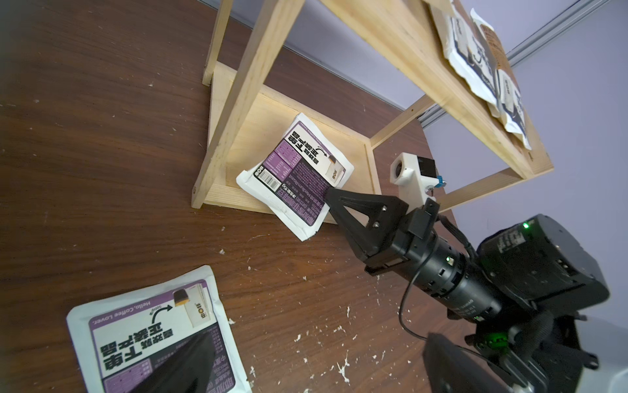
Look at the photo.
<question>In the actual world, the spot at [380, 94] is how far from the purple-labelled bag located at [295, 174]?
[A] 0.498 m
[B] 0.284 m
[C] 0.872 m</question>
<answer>A</answer>
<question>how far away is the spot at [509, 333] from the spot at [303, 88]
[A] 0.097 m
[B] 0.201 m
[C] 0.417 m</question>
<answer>C</answer>
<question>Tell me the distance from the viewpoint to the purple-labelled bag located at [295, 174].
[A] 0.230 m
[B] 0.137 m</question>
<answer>A</answer>
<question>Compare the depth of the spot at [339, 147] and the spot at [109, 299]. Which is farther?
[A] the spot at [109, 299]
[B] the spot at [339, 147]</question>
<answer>B</answer>
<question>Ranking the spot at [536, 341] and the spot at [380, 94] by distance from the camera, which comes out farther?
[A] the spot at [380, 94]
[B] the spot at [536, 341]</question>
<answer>A</answer>
